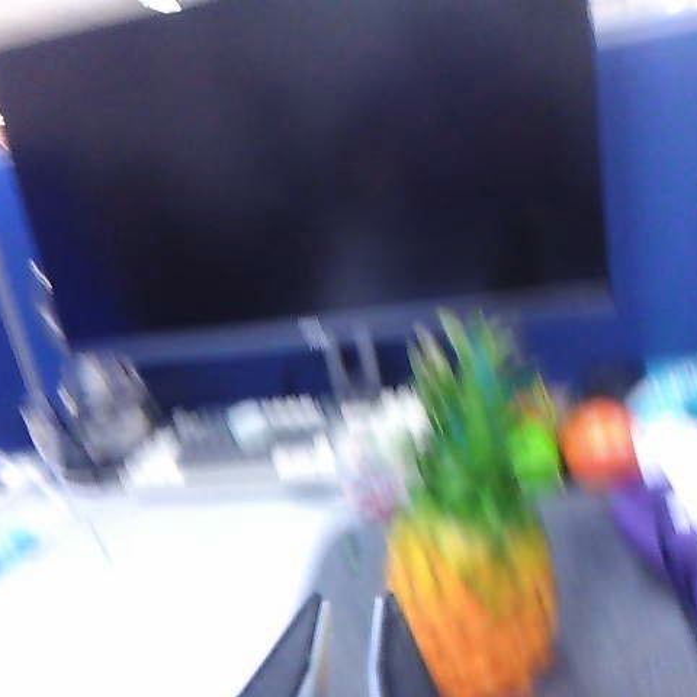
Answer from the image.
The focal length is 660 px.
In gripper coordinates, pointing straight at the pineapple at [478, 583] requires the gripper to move down.
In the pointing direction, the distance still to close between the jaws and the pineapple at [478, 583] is 173 mm.
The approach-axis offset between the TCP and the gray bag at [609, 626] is 209 mm.
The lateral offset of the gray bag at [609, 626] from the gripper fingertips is 130 mm right.
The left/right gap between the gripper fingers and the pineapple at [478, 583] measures 40 mm right.
